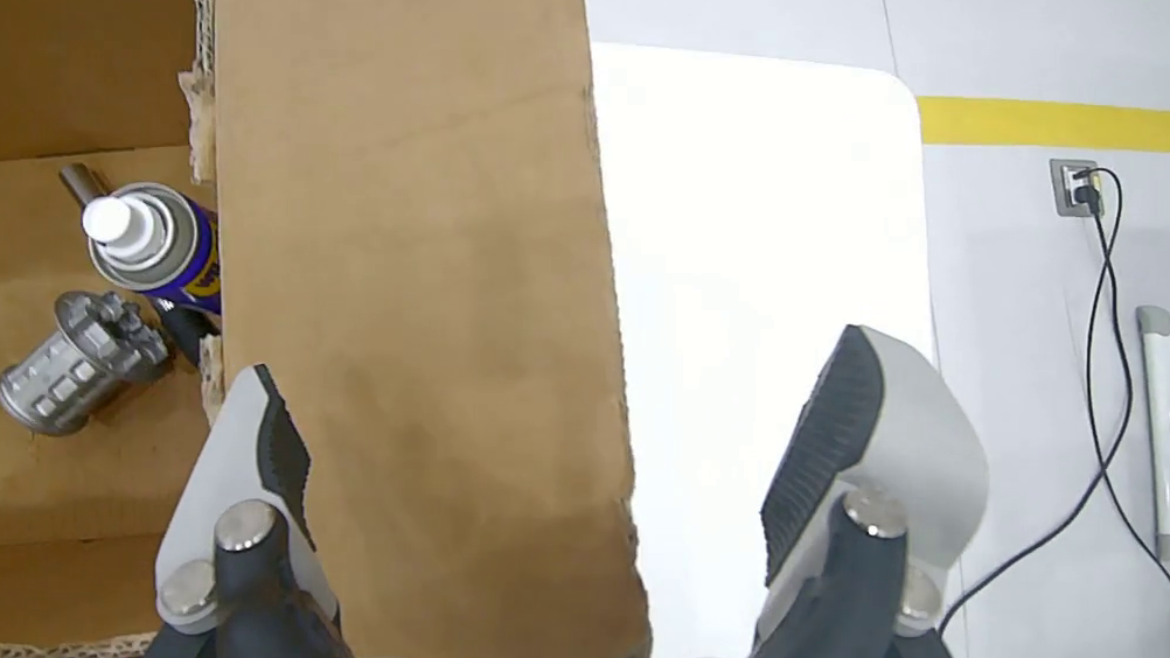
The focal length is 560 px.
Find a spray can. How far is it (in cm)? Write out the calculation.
Position in the image: (151, 239)
Edges: (143, 293), (171, 188)
Size in the image = √((171 − 143)² + (293 − 188)²) = 109 px
True size ≈ 4.1 cm
Distance = focal length × true size / size in the image = 560 × 4.1 / 109 = 21.1 cm
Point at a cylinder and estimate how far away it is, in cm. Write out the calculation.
Position in the image: (99, 347)
Edges: (4, 406), (138, 315)
Size in the image = √((138 − 4)² + (406 − 315)²) = 162 px
True size ≈ 7.7 cm
Distance = focal length × true size / size in the image = 560 × 7.7 / 162 = 26.6 cm
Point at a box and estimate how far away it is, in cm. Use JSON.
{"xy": [389, 116], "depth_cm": 14.0}
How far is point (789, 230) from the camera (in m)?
0.366
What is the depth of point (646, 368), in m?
0.343
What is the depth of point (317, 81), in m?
0.148
